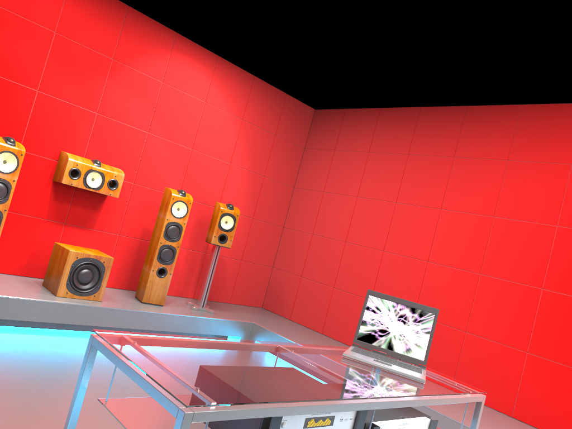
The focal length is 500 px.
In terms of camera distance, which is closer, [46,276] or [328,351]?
[328,351]

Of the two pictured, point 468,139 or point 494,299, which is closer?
point 494,299

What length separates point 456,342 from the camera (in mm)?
4182

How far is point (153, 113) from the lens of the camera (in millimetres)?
4683

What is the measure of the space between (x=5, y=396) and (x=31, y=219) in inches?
78.8

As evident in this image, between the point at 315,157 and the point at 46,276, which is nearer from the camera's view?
the point at 46,276

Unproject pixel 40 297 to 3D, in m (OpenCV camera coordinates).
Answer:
(-1.77, 0.60, 3.56)

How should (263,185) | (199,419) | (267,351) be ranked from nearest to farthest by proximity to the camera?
(199,419) → (267,351) → (263,185)

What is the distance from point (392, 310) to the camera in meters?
2.31

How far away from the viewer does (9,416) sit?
2.25 meters

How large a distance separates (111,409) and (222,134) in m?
4.02

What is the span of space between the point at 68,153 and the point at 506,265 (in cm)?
370

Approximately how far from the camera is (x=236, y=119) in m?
5.32

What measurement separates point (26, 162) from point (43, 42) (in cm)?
97

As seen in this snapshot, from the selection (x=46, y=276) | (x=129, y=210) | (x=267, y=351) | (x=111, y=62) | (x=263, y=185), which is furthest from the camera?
(x=263, y=185)

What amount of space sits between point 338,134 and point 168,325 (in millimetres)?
2880

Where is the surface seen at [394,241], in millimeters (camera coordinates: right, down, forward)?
(1057, 265, 4844)

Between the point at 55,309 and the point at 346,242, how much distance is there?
9.47ft

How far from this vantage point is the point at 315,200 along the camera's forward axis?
5721 mm

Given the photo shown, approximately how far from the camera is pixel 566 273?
371 centimetres

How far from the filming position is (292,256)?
578 cm

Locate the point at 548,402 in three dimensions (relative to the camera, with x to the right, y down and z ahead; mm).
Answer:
(1909, 1366, 3599)

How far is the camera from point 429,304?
14.5 feet
